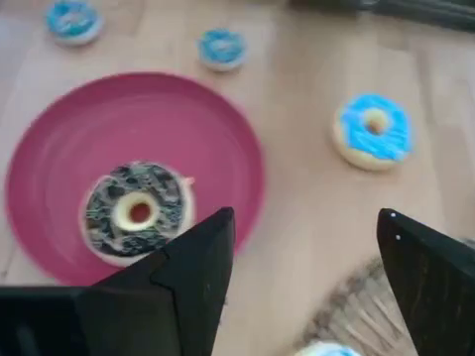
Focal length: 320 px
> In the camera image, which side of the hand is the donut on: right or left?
left
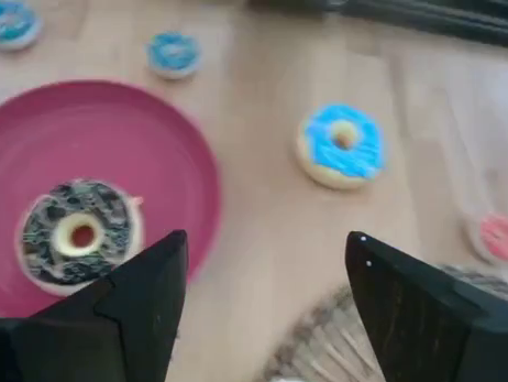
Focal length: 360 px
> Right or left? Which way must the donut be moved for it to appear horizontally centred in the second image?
right
